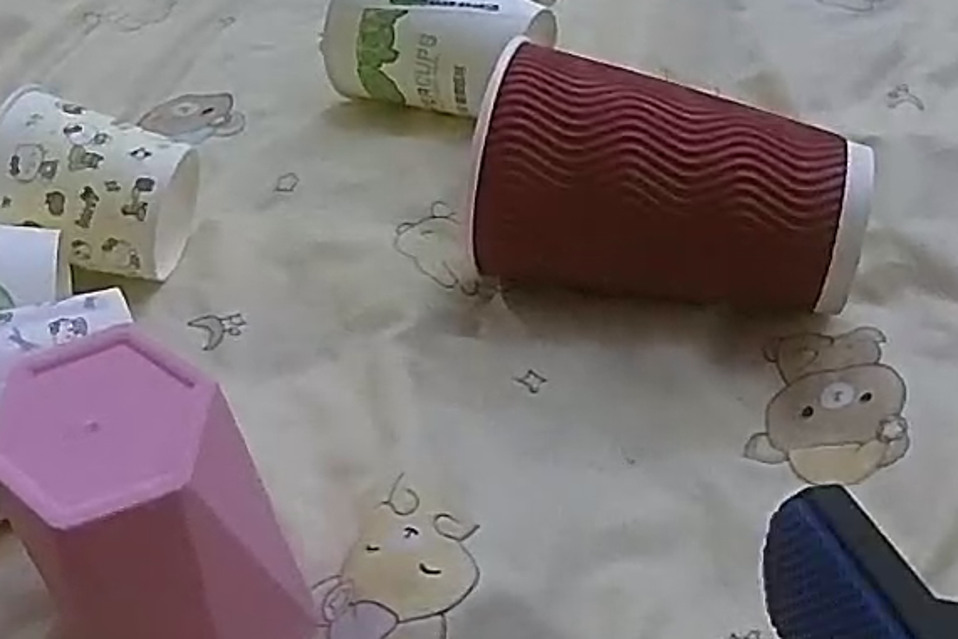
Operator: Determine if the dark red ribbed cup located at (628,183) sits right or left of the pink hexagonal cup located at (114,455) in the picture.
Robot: Right.
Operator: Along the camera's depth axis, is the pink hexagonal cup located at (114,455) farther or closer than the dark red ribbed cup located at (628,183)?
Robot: Closer.
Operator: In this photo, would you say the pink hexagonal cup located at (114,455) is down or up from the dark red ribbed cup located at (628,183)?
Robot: Down.
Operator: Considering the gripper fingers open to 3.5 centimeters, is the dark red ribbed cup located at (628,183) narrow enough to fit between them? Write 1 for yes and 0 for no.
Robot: 0
